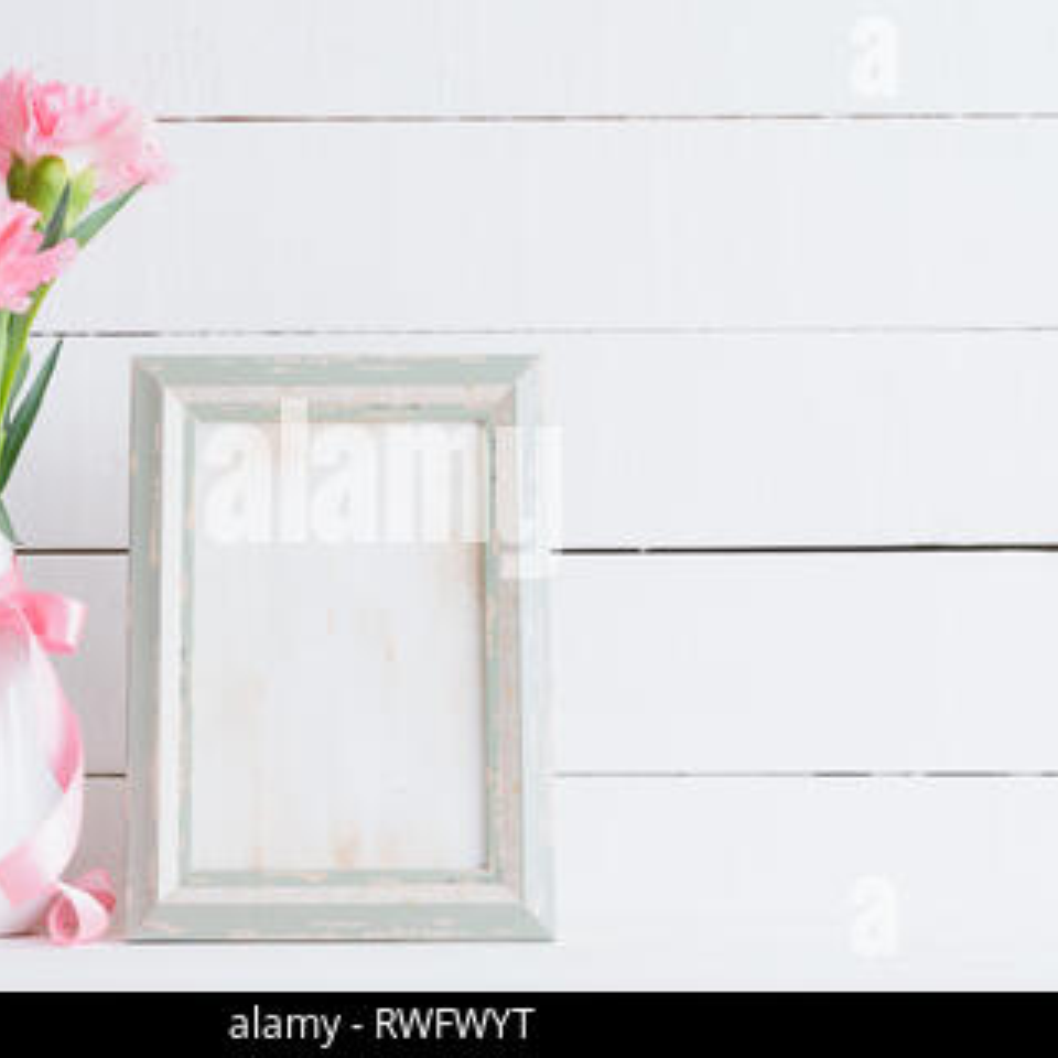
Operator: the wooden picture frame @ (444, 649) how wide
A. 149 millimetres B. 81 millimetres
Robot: A
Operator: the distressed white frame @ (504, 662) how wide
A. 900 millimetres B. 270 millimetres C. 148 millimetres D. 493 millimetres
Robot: C
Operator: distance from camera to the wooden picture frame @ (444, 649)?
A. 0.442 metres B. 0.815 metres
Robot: B
